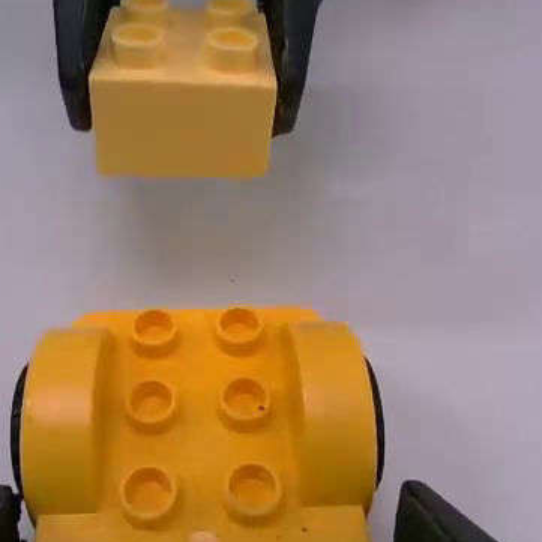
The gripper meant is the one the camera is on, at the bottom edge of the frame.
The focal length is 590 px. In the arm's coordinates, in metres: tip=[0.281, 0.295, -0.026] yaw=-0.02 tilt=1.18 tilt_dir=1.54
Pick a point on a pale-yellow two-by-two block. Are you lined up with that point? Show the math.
Pale-yellow two-by-two block: pixel (182, 137)
Spot straight below the gripper: (210, 520)
Error right in the image ≈ -0.005 m
Error up in the image ≈ 0.055 m
Image right, in the arm's axes = (cos(yaw), sin(yaw)) = (cos(-0.02), sin(-0.02)) = (1.000, -0.020)
Image up, in the arm's axes = (-sin(yaw), cos(yaw)) = (0.020, 1.000)
Move = error right * image right + error up * image up = -0.005 * (1.000, -0.020) + 0.055 * (0.020, 1.000) = (-0.004, 0.055) m
Target = tip + move = (0.281, 0.295) + (-0.004, 0.055) = (0.277, 0.350) m
Length of the move = sqrt((-0.004)^2 + 0.055^2) = 0.055 m
Lined up (within 0.02 m)? 0.055 >= 0.02, so no
